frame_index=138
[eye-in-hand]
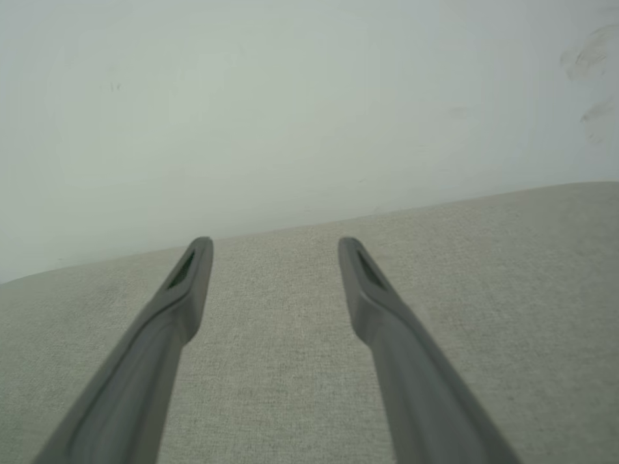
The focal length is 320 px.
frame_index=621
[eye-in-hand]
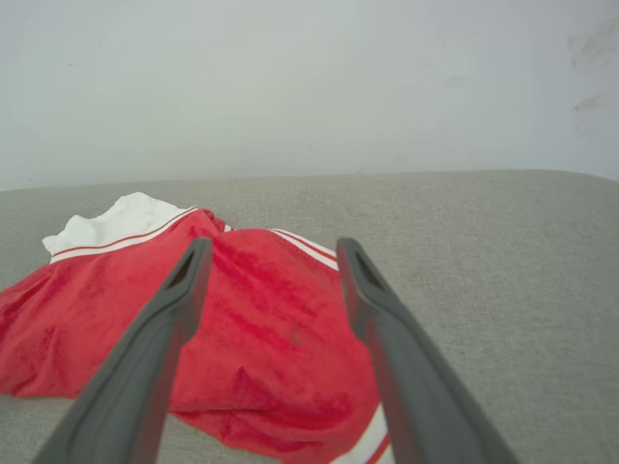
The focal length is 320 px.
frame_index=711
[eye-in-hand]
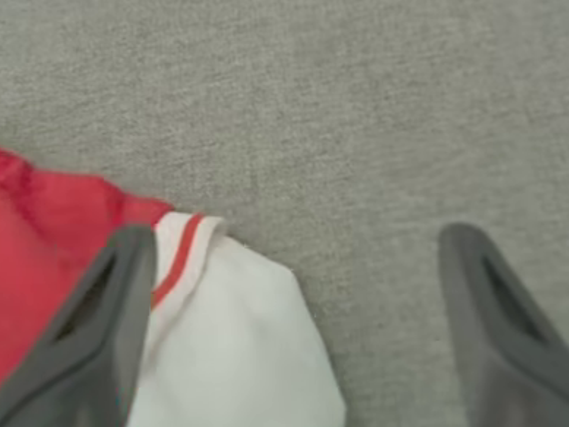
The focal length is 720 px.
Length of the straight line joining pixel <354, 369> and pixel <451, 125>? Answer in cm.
7.3 cm

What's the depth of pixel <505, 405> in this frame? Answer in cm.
8.4 cm

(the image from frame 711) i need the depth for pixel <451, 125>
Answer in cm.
19.6 cm

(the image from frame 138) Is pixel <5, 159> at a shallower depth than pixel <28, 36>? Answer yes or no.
no

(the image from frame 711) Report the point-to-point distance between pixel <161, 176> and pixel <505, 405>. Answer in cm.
14.2 cm

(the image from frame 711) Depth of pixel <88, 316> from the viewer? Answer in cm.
9.0 cm

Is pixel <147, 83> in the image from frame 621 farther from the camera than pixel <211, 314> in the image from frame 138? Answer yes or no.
yes

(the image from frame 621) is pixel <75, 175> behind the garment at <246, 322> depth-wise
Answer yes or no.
yes

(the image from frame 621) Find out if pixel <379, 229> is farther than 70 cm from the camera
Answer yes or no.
no

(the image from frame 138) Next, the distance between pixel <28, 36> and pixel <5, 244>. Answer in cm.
54.0 cm

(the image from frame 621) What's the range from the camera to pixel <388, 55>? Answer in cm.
50.3 cm

